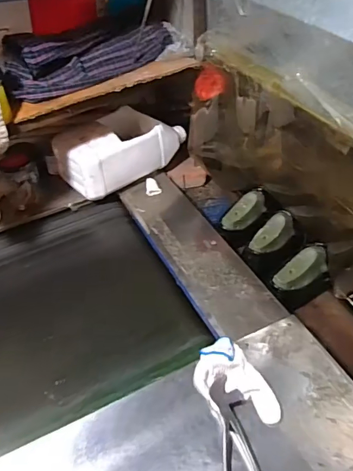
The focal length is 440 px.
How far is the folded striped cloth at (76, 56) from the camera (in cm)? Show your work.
Opposite edges: (3, 70), (172, 42)
Actual span ≈ 35.2 cm
Span in pixels = √((172 - 3)² + (70 - 42)²) = 171 px
Depth = focal length × actual span / span in pixels = 440 × 35.2 / 171 = 90.6 cm
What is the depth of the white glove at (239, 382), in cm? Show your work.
Opposite edges: (218, 339), (274, 425)
Actual span ≈ 14.9 cm
Span in pixels = √((274 - 218)² + (425 - 339)²) = 103 px
Depth = focal length × actual span / span in pixels = 440 × 14.9 / 103 = 63.7 cm
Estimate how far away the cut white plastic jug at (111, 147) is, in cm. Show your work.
Opposite edges: (63, 180), (180, 126)
Actual span ≈ 30.5 cm
Span in pixels = √((180 - 63)² + (180 - 126)²) = 129 px
Depth = focal length × actual span / span in pixels = 440 × 30.5 / 129 = 104.0 cm
